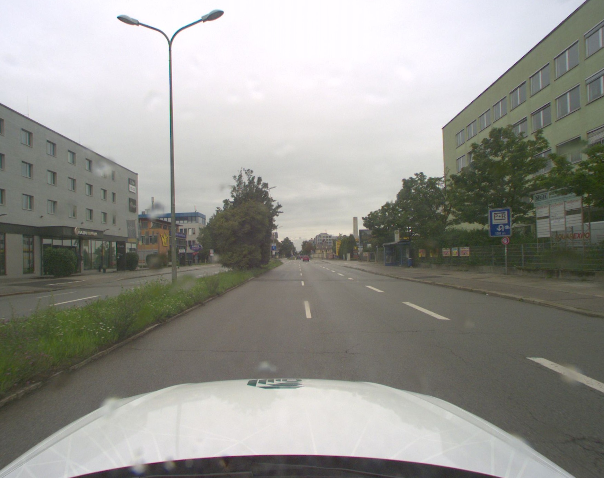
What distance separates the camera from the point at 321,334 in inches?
251

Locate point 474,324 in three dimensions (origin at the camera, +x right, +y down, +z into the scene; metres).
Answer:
(3.79, 1.89, 7.74)

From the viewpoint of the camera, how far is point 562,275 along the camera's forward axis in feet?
54.4

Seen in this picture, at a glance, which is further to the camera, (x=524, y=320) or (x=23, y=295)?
(x=23, y=295)

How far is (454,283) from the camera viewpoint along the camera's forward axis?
1731cm

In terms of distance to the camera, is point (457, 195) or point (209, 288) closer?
point (209, 288)

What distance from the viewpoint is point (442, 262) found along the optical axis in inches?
1110

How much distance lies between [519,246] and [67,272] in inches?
1352

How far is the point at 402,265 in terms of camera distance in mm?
34523

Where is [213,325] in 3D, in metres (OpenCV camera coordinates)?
(-1.98, 1.90, 7.15)

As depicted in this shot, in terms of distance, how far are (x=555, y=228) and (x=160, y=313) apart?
19.4m

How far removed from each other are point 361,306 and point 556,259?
13.1m

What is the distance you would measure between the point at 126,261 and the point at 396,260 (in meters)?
33.0

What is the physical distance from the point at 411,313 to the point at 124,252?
37.7m

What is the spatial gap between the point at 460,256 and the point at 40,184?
129 feet

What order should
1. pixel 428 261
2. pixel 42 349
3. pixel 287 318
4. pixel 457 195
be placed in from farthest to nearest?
pixel 428 261 > pixel 457 195 > pixel 287 318 > pixel 42 349

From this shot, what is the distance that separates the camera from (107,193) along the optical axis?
43.8 m

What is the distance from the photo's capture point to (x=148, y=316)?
681 centimetres

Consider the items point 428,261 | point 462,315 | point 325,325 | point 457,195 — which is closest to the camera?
point 325,325

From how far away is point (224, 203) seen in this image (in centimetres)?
2700

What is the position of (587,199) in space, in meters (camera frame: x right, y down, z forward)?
(11.34, -1.53, 14.64)

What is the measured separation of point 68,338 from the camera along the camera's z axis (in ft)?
15.0

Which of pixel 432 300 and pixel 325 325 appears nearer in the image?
pixel 325 325
